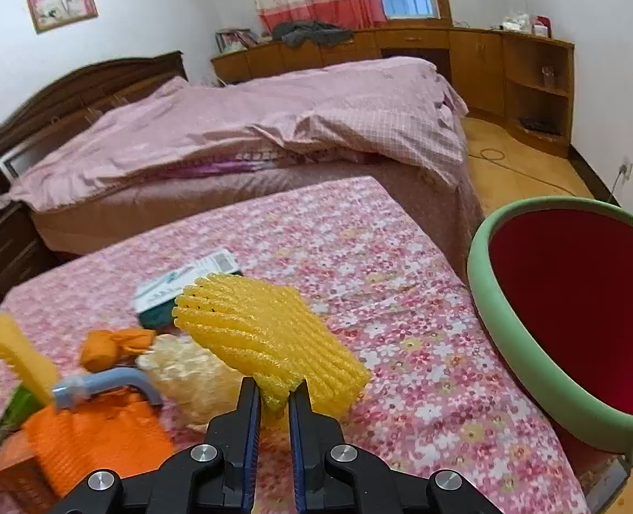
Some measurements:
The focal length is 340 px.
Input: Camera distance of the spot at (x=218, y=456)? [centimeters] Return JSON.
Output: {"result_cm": 6.6}
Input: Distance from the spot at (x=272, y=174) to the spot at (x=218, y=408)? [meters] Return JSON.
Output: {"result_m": 0.678}
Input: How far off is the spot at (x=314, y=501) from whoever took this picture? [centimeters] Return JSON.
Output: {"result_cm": 6.0}
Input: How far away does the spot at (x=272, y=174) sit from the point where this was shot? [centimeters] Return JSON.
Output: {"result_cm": 77.2}
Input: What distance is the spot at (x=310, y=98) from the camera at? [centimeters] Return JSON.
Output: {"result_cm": 113.0}
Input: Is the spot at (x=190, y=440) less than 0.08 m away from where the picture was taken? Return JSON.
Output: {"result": false}
